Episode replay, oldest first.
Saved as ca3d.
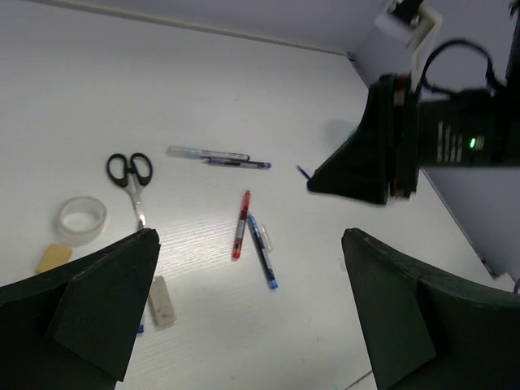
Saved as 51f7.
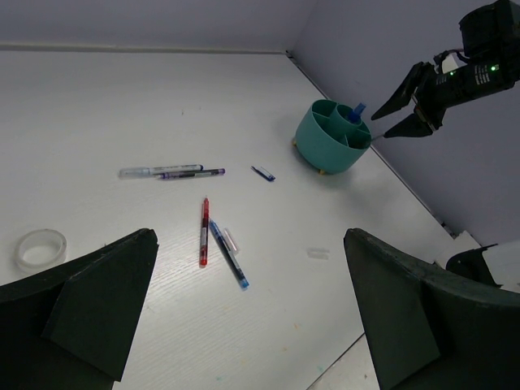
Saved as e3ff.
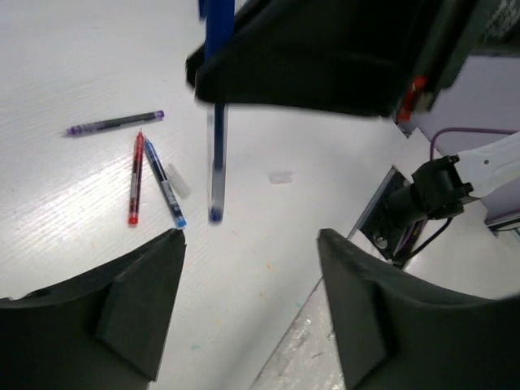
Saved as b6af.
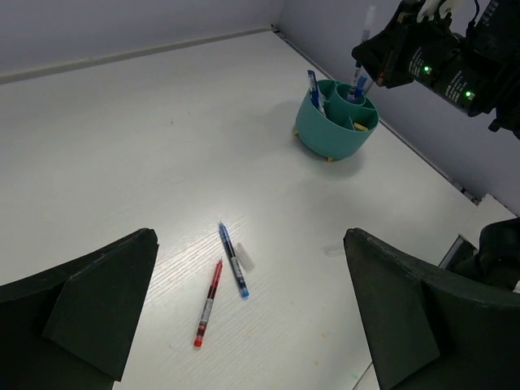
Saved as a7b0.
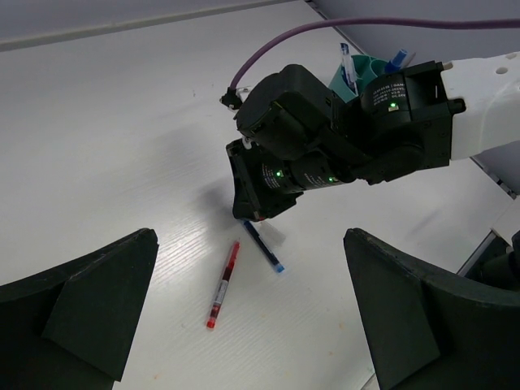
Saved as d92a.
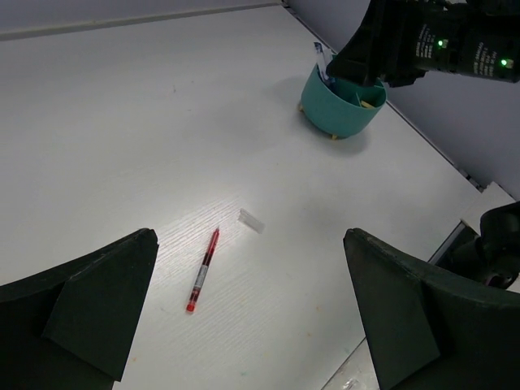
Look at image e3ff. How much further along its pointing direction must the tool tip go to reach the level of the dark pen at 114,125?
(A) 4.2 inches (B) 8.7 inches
(B) 8.7 inches
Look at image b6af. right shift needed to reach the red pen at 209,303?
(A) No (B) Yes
(A) No
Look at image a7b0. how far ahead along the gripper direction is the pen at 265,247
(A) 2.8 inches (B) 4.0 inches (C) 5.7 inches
(C) 5.7 inches
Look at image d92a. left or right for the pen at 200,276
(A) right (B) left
(B) left
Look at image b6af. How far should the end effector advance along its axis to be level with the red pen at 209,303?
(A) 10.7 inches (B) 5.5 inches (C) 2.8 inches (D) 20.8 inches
(C) 2.8 inches
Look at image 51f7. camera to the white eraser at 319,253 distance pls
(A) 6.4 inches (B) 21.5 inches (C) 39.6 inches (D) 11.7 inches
(B) 21.5 inches
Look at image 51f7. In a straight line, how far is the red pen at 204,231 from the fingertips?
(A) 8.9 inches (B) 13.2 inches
(B) 13.2 inches
